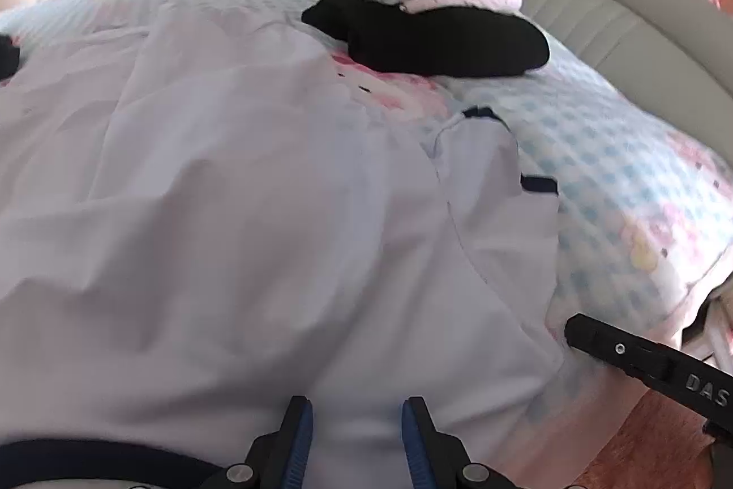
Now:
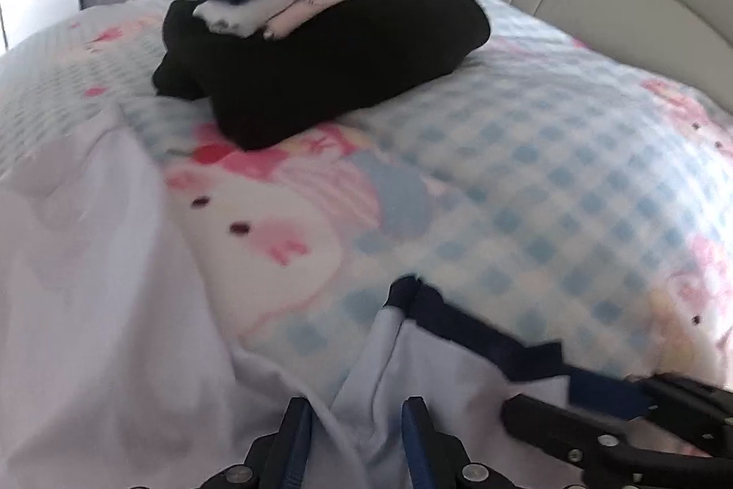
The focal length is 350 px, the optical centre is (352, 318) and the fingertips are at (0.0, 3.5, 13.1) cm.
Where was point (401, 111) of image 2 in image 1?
[471, 83]
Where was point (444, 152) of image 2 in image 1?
[493, 107]
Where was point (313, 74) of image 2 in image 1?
[423, 42]
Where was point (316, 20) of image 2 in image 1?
[435, 11]
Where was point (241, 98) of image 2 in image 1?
[376, 38]
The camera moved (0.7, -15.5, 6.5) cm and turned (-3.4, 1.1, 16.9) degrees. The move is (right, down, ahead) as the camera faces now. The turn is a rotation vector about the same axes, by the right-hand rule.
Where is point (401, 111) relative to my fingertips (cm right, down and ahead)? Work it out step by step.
In image 1: (471, 83)
Lens distortion: too large to triangulate
Estimated depth ≈ 24.3 cm
Right of the camera ≈ 3.9 cm
Down from the camera ≈ -16.5 cm
Offset = (right, down, depth) − fingertips = (3.9, -16.5, 24.3) − (0.0, 3.5, 13.1) = (3.9, -20.0, 11.2) cm
Between the fingers? no
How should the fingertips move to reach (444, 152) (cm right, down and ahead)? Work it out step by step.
In image 1: (493, 107)
Lens distortion: too large to triangulate
Estimated depth ≈ 22.0 cm
Right of the camera ≈ 6.4 cm
Down from the camera ≈ -11.6 cm
Offset = (right, down, depth) − fingertips = (6.4, -11.6, 22.0) − (0.0, 3.5, 13.1) = (6.4, -15.1, 8.9) cm
Between the fingers? no
